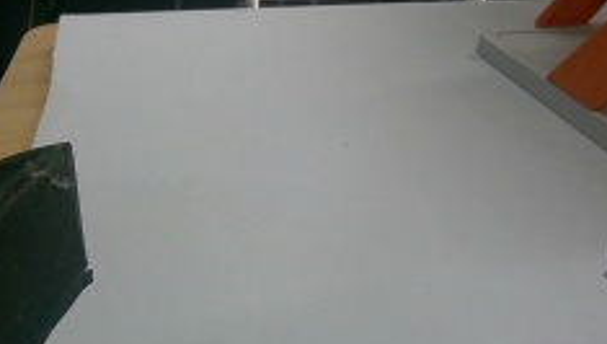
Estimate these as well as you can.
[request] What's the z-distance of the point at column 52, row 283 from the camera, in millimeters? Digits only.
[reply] 83
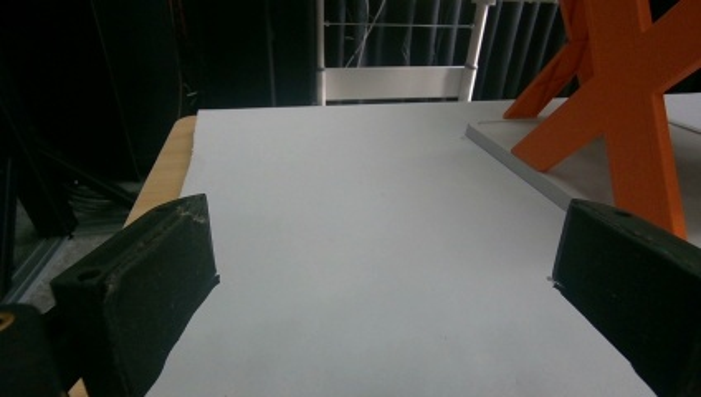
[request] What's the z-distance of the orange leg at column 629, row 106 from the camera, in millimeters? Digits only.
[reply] 192
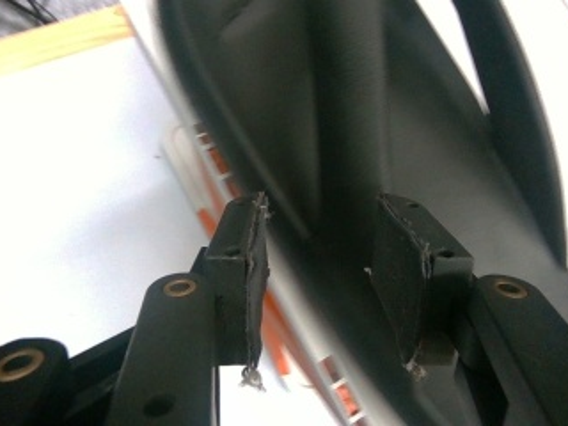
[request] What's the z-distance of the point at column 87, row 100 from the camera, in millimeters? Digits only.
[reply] 332
